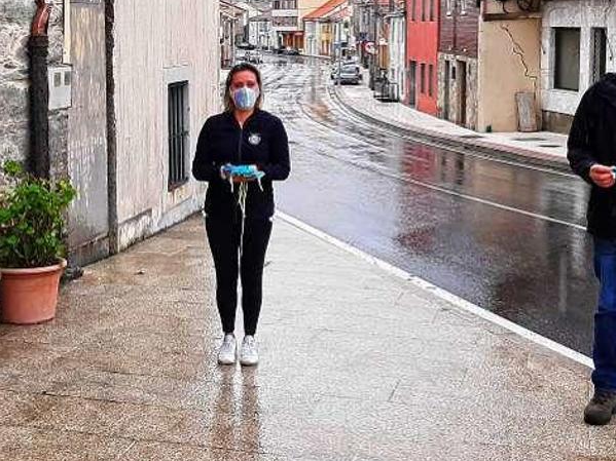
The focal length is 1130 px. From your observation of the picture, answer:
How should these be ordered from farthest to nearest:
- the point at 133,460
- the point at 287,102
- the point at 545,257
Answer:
the point at 287,102
the point at 545,257
the point at 133,460

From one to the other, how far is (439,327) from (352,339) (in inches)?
34.1

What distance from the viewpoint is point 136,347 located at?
7.27 m

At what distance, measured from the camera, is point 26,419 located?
5749 millimetres

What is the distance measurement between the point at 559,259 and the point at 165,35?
4969 millimetres

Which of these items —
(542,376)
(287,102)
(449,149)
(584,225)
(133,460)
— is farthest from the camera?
(287,102)

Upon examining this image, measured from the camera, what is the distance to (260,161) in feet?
22.3

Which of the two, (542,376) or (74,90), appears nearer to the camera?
(542,376)

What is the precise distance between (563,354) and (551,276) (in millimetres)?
3720

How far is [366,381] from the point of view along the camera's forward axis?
673 cm

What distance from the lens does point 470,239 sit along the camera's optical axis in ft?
45.3

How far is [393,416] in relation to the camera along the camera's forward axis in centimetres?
605

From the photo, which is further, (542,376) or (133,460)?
(542,376)

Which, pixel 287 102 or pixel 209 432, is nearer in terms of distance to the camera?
pixel 209 432

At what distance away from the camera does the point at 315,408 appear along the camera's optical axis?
617 cm

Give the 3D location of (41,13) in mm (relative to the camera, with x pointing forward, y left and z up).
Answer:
(8464, 2016, 1644)

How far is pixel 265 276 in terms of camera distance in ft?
33.8

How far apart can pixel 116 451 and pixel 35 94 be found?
3.95 meters

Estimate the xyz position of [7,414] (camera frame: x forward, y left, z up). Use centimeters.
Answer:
(581, 156, -96)

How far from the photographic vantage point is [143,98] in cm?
1157

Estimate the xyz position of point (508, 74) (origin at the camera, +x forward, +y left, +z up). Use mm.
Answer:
(34914, -6134, 4789)

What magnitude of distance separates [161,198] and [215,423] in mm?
6919

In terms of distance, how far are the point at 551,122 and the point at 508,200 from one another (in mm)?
16261
